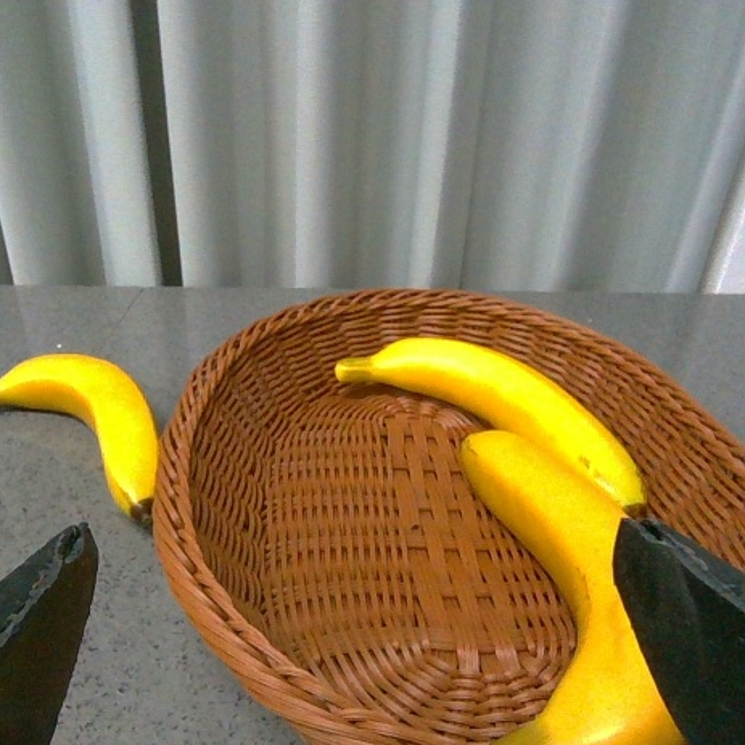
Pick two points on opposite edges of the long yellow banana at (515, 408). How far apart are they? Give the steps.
Real span ≈ 16.1 cm
Edges: (381, 349), (633, 461)
Span in the image = √((633 − 381)² + (461 − 349)²) = 276 px
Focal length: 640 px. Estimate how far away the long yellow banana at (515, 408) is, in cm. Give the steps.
Depth = focal length × real span ÷ span in the image = 640 × 16.1 ÷ 276 = 37.3 cm
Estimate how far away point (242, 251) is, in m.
0.668
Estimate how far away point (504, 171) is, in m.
0.617
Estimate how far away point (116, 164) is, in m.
0.604
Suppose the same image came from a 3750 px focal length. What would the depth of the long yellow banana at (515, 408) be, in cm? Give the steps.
Depth = focal length × real span ÷ span in the image = 3750 × 16.1 ÷ 276 = 218.8 cm
